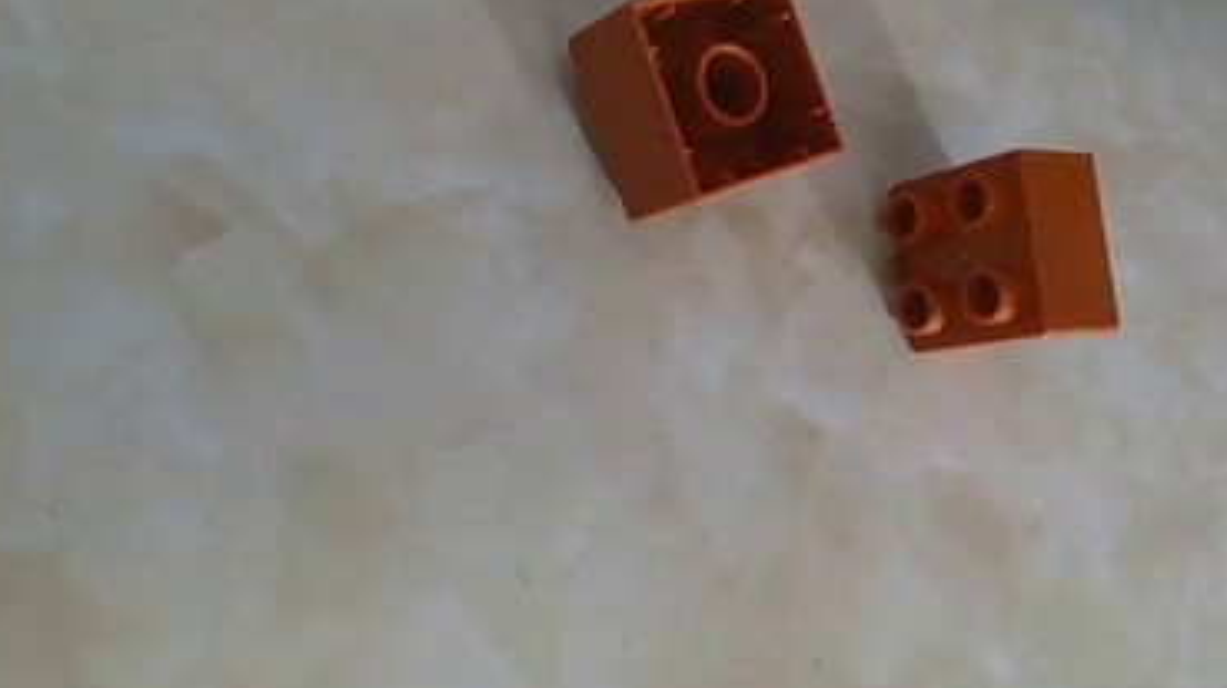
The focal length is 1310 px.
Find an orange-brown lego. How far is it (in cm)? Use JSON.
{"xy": [703, 94], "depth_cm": 19.9}
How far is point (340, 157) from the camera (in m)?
0.19
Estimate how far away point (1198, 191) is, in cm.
29.1
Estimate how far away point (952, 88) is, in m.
0.26
